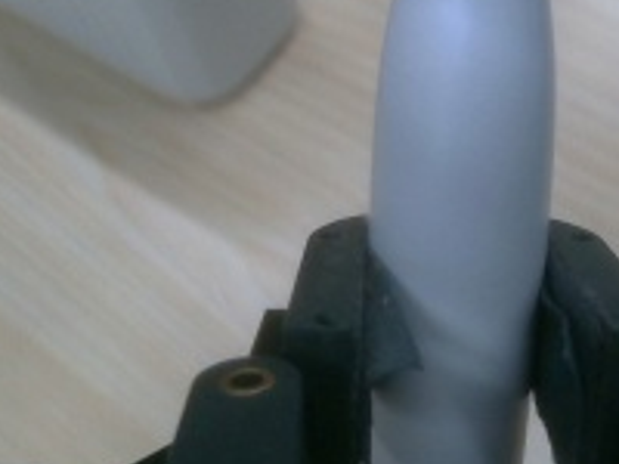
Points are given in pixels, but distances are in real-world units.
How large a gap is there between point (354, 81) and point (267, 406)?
0.22m

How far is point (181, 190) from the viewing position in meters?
0.25

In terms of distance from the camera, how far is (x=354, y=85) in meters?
0.27

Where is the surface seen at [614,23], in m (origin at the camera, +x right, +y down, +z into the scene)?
(0.127, -0.087, 0.267)

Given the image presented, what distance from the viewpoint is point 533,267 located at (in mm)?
86

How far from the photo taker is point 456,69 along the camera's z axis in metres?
0.08

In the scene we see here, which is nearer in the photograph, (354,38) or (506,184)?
(506,184)

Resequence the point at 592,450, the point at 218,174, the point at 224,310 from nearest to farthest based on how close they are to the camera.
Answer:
the point at 592,450, the point at 224,310, the point at 218,174

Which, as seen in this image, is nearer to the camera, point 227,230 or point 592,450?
point 592,450

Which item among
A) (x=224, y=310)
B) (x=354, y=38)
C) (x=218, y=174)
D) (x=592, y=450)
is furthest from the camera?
(x=354, y=38)

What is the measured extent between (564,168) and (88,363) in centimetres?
17.9

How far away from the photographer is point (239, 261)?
0.24 metres

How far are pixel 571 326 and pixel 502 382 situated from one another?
1.3 cm

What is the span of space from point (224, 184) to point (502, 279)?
0.18 meters

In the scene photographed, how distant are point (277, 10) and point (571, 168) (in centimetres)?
12.5

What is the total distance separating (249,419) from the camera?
0.211ft

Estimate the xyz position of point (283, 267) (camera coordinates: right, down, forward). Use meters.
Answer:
(-0.009, 0.012, 0.236)

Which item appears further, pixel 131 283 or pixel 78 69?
pixel 78 69

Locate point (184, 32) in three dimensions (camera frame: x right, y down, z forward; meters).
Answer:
(-0.041, -0.066, 0.228)

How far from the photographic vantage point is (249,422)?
64 mm

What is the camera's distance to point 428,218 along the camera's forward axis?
8.3 centimetres

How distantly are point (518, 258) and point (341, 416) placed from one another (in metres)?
0.03

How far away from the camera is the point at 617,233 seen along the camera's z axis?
0.746ft
